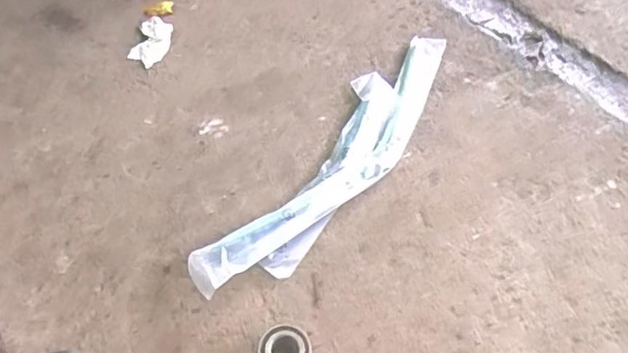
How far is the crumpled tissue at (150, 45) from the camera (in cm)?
88.8
